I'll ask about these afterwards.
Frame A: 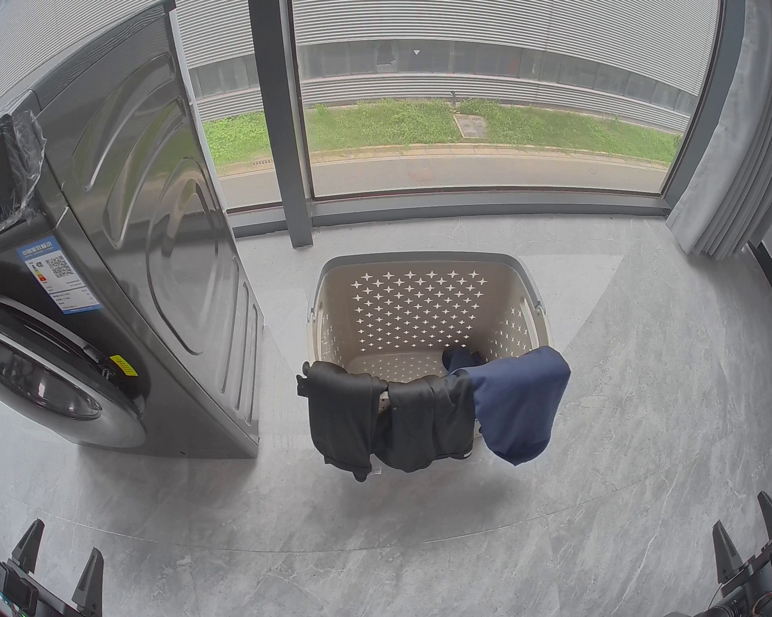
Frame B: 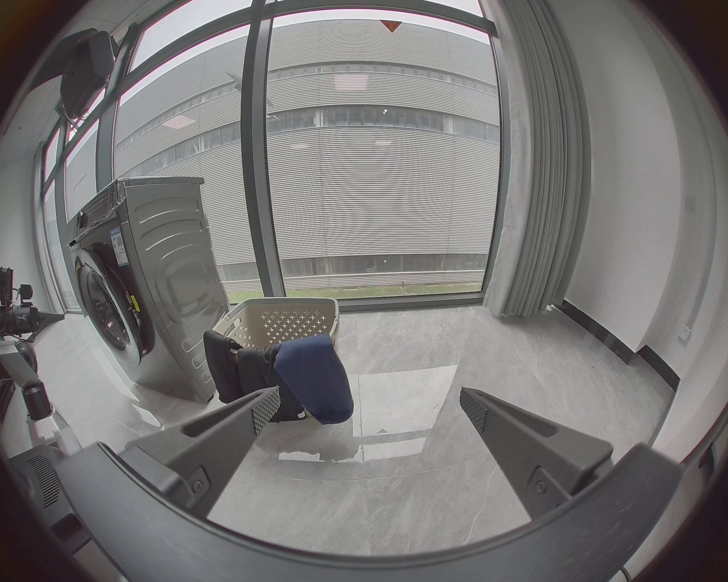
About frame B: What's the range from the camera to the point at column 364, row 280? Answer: approx. 1.262 metres
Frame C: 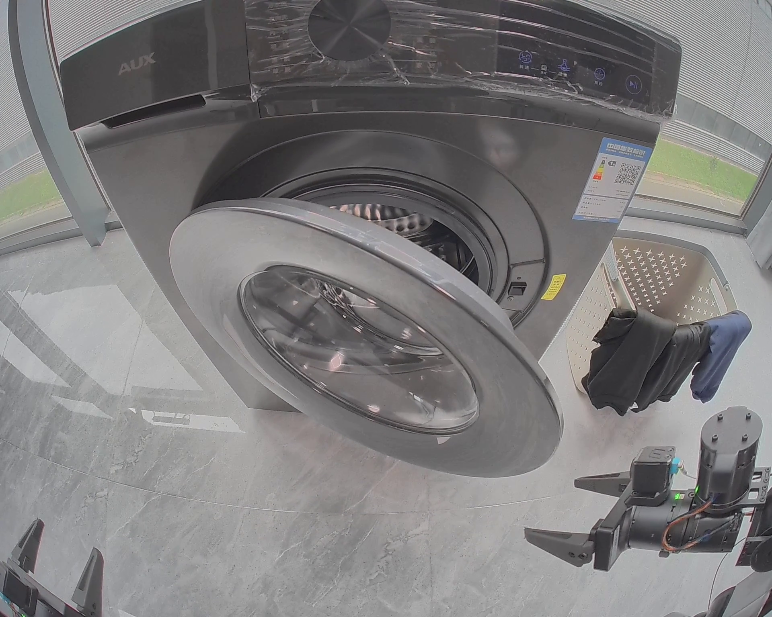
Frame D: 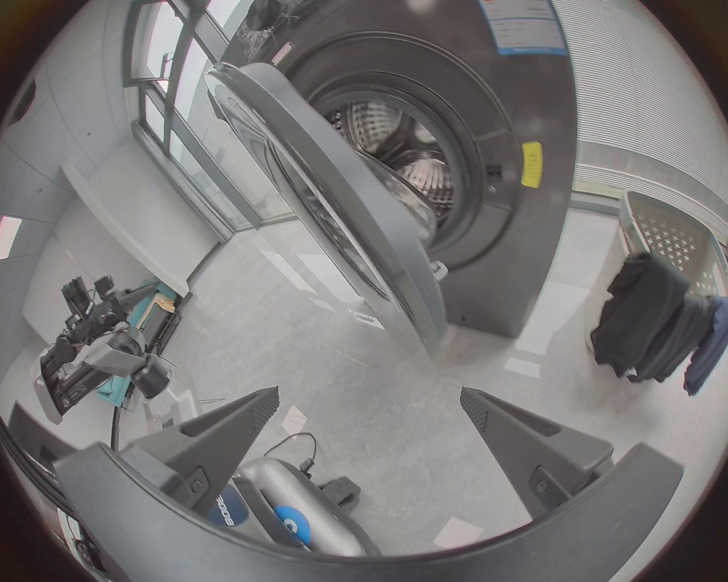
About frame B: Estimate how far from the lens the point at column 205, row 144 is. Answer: approx. 0.770 metres
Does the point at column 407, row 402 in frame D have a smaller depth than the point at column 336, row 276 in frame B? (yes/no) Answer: yes
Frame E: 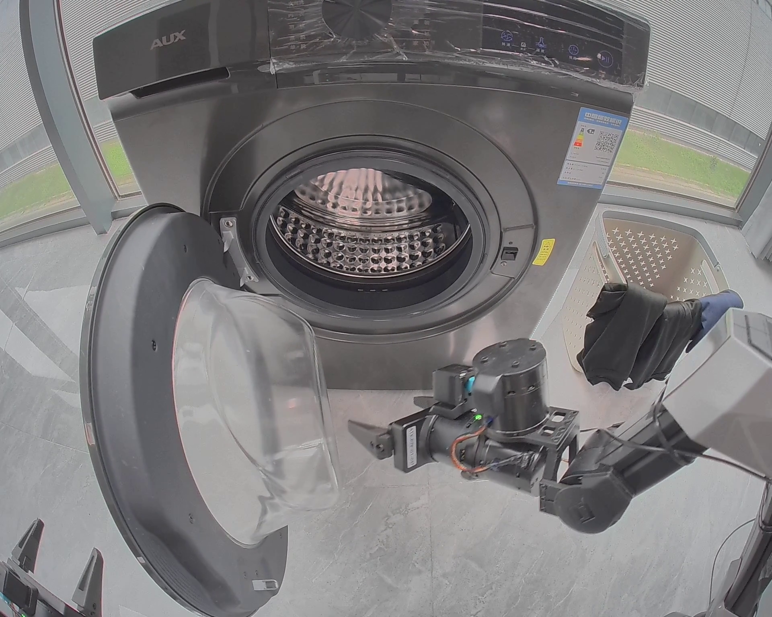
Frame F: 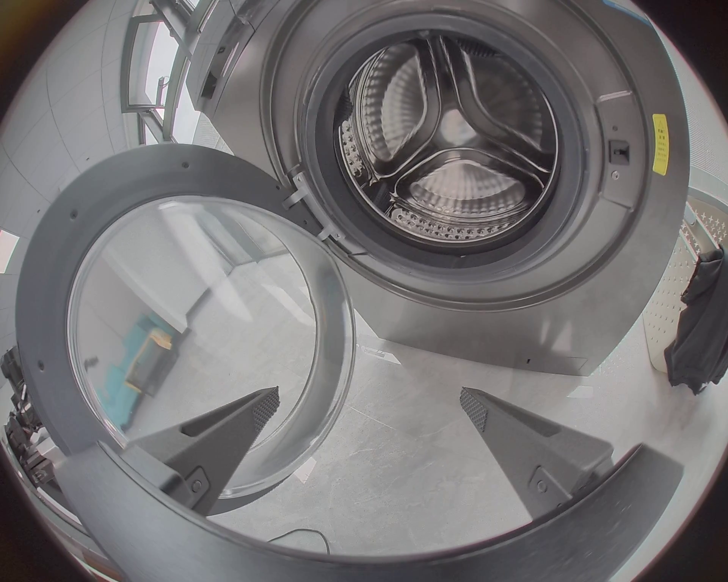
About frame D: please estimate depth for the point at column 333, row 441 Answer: approx. 0.503 metres
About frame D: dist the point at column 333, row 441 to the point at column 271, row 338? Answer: approx. 0.606 metres
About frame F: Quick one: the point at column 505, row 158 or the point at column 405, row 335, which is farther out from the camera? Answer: the point at column 405, row 335
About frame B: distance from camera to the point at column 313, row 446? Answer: approx. 0.509 metres
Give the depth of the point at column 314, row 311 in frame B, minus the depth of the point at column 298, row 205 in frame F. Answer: 0.417 metres
